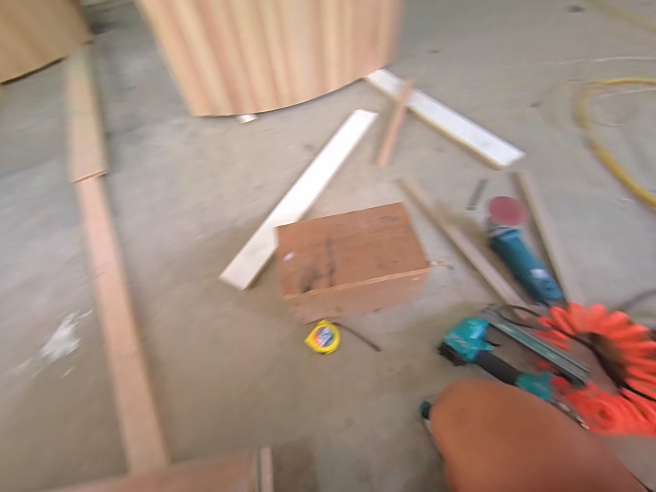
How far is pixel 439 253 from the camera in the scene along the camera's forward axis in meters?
0.810

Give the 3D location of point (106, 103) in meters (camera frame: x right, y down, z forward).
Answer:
(-1.080, -0.693, 1.379)

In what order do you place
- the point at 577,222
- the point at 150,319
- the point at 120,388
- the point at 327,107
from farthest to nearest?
the point at 327,107
the point at 577,222
the point at 150,319
the point at 120,388

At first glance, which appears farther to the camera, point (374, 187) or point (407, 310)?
point (374, 187)

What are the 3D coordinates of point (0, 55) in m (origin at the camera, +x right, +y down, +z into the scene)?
(-1.799, -1.044, 1.553)

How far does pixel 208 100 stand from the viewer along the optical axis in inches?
46.71

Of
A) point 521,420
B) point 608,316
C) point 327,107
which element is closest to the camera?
point 521,420

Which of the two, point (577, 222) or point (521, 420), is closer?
point (521, 420)

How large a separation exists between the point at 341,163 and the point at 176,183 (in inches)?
24.74

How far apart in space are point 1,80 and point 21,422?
201.3 centimetres

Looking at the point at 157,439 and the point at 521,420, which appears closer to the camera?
the point at 521,420

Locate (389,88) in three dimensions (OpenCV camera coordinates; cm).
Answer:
(28.3, -73.2, 131.2)

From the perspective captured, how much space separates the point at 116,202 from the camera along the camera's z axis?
1.014 metres

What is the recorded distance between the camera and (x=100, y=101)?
4.593ft

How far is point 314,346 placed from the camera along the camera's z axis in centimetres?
66.1

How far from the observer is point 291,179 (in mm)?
1017

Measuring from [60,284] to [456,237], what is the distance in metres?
1.201

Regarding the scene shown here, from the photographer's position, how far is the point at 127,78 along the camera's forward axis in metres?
1.509

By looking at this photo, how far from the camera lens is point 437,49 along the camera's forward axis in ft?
4.736

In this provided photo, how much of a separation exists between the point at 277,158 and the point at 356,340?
28.96 inches

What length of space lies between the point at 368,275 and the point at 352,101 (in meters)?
1.004

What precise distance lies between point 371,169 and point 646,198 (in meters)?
0.814

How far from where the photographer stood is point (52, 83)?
159.1 cm
